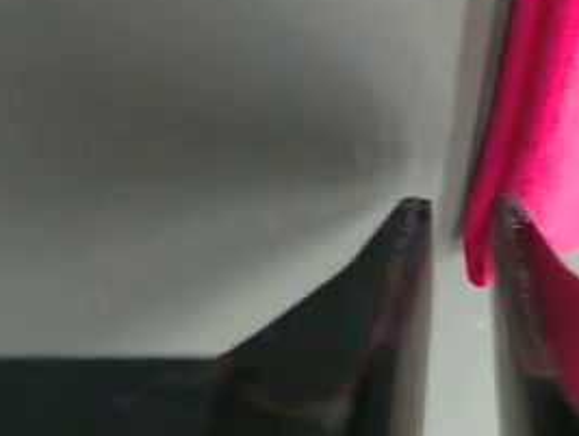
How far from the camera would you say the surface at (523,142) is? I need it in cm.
15.9
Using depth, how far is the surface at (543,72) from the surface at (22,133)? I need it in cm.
8.9
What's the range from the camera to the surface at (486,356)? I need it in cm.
21.6
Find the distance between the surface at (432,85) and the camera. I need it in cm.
14.5
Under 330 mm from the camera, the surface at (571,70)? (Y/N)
Y.
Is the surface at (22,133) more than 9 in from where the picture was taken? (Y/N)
N.
